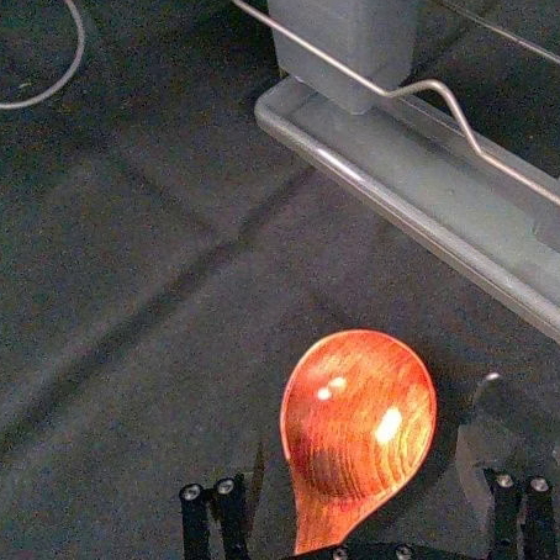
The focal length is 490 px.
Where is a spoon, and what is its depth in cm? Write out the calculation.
Location: (359, 406)
Edge pixels: (348, 330), (370, 513)
Size in pixels = √((370 - 348)² + (513 - 330)²) = 184 px
True size ≈ 7.0 cm
Distance from the camera = focal length × true size / size in pixels = 490 × 7.0 / 184 = 18.6 cm
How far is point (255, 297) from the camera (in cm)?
24.2
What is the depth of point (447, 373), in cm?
22.1
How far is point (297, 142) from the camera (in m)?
0.265
